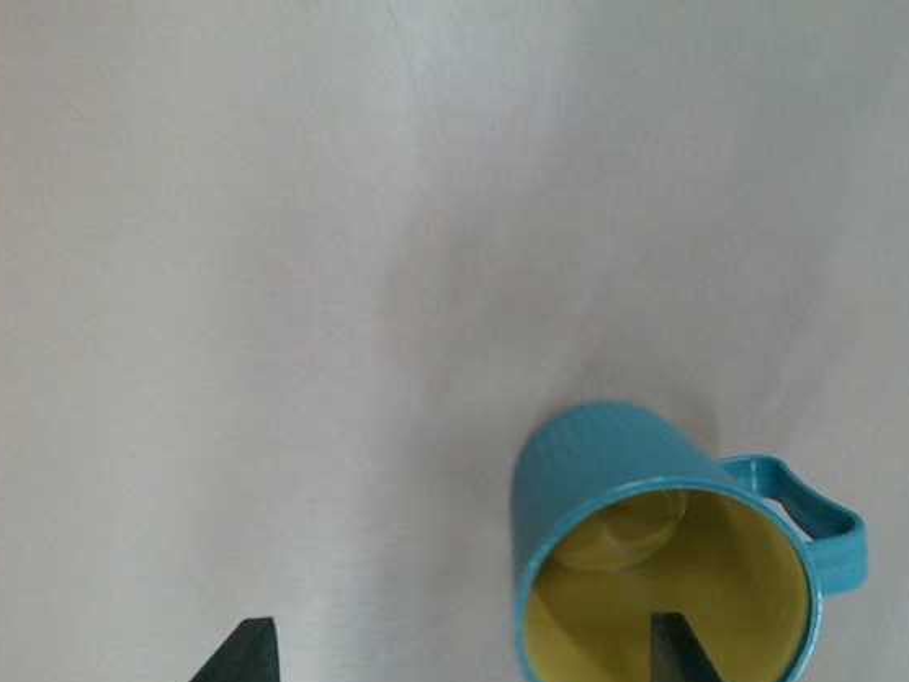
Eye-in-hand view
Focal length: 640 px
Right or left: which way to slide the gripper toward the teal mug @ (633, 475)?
That's right.
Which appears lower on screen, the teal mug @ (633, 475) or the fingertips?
In the picture, the fingertips appear lower than the teal mug @ (633, 475).
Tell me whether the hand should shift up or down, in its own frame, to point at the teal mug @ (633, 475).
It's up.
